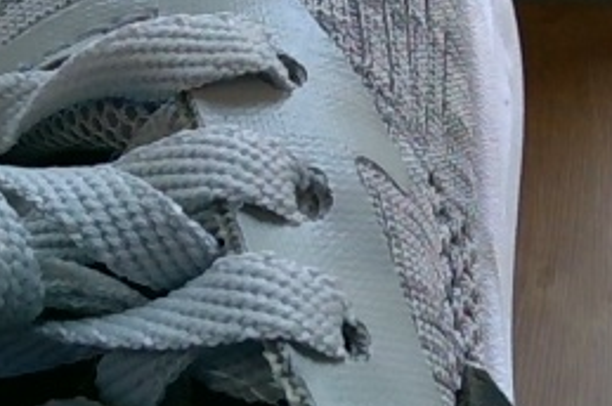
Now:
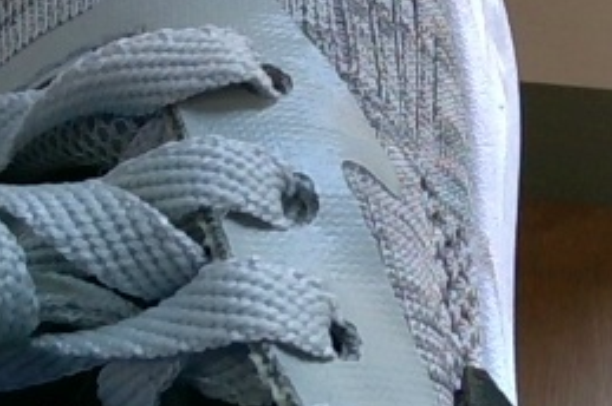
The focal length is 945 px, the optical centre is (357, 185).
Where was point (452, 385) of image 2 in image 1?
on the gripper
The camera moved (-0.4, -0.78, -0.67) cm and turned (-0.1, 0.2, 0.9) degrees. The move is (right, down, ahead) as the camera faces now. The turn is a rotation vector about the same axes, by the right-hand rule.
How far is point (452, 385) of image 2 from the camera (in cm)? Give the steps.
In image 1: it moves with the camera, so can't triangulate
Depth by eye ≈ 8.4 cm
